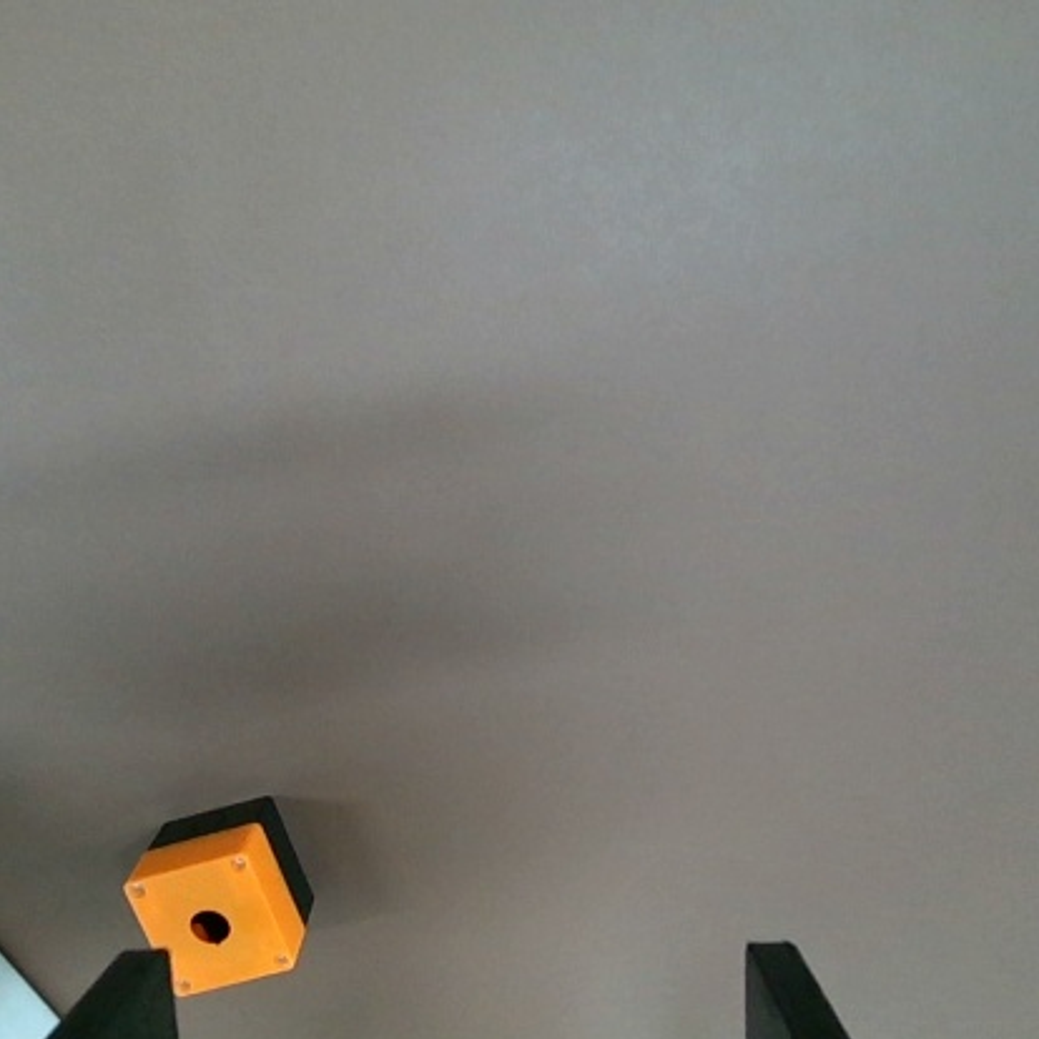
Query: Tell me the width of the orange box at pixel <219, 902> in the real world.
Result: roughly 3.7 inches
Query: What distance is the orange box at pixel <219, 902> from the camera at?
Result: roughly 20.5 inches
